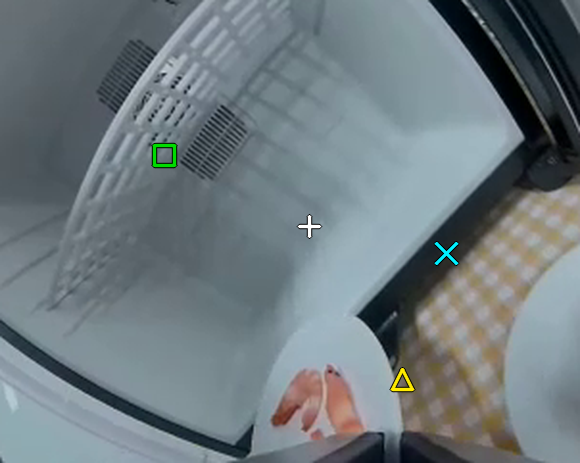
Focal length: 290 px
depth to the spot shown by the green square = 39.0 cm
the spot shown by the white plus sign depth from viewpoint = 41.0 cm
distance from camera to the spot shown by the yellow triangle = 19.2 cm
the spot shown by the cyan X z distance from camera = 19.6 cm
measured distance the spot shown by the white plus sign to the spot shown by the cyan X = 23.3 cm
